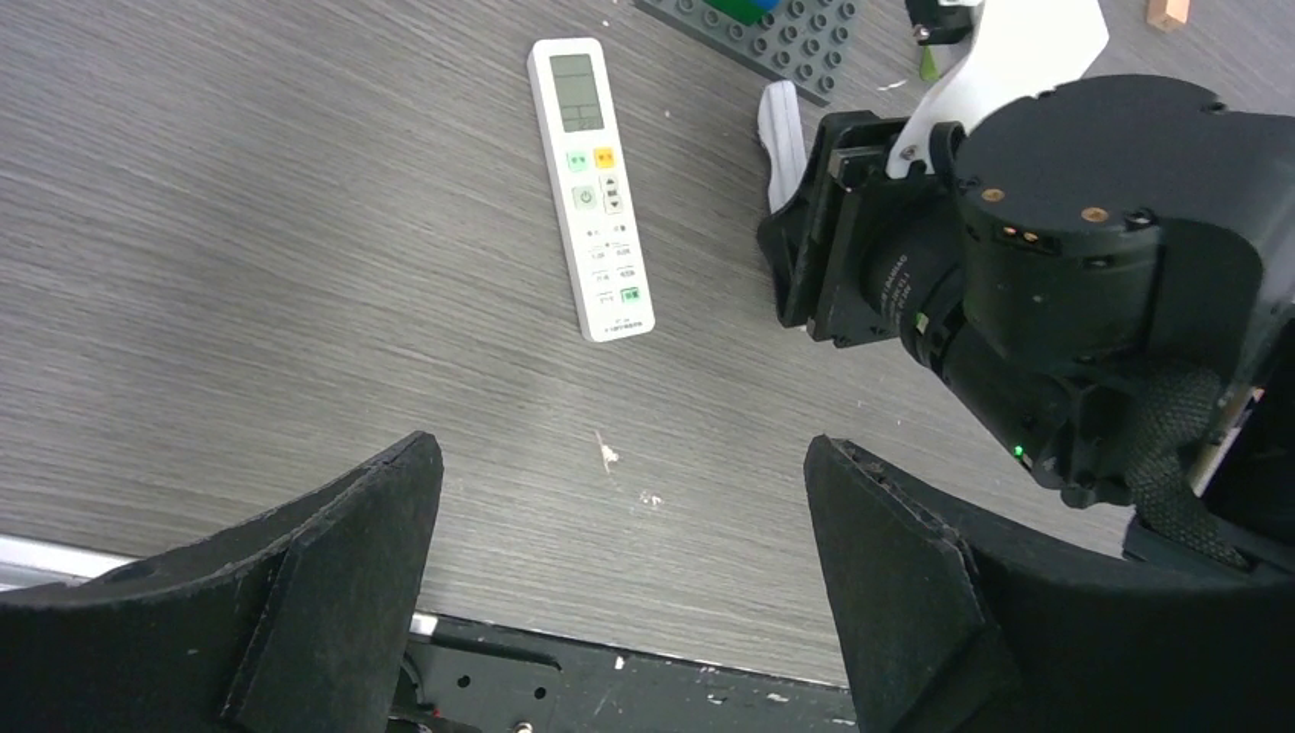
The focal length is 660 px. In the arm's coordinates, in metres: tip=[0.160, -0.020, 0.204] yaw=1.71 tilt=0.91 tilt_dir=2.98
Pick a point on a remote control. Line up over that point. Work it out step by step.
Remote control: at (568, 69)
Spot straight below the gripper: (499, 398)
Gap right in the image ≈ 0.030 m
Gap up in the image ≈ 0.162 m
Image right, in the arm's axes = (cos(yaw), sin(yaw)) = (cos(1.71), sin(1.71)) = (-0.139, 0.990)
Image up, in the arm's axes = (-sin(yaw), cos(yaw)) = (-0.990, -0.139)
Move = gap right × image right + gap up × image up = 0.030 × (-0.139, 0.990) + 0.162 × (-0.990, -0.139) = (-0.165, 0.007) m
Goal = tip + move = (0.160, -0.020) + (-0.165, 0.007) = (-0.005, -0.013) m
Distance to move = √((-0.165)² + 0.007²) = 0.165 m
Lined up already (within 0.02 m)? 0.165 ≥ 0.02, so no
